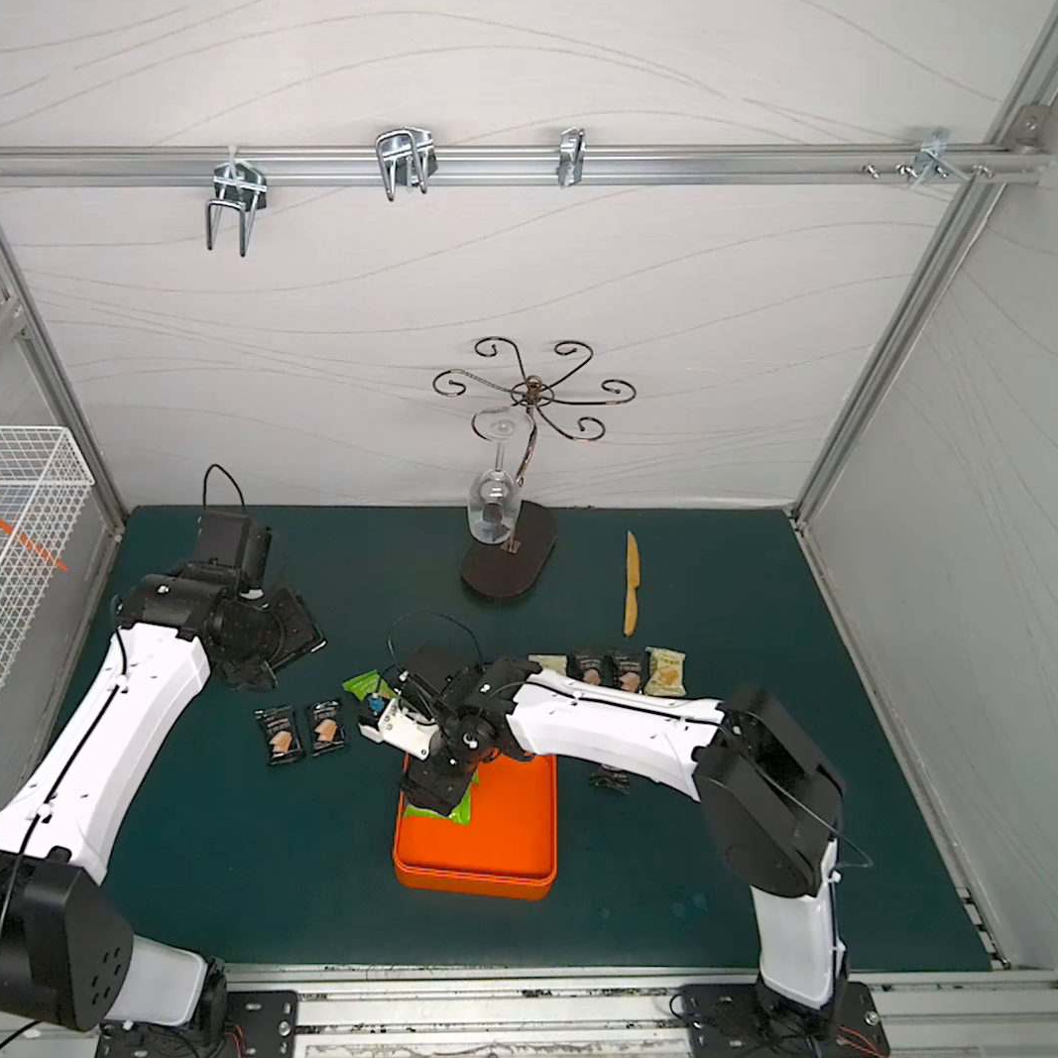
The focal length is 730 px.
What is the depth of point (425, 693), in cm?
72.2
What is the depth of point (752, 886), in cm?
53.0
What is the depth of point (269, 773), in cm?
94.2
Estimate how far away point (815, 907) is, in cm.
55.5
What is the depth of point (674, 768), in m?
0.52
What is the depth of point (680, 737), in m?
0.54
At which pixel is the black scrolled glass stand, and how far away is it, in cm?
(506, 571), 115.5 cm
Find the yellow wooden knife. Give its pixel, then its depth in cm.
(633, 565), 116.5 cm
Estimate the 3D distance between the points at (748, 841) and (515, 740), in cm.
20.8
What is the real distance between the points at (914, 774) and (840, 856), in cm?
54.8
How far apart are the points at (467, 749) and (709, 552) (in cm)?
71.1
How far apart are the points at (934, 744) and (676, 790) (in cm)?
66.9
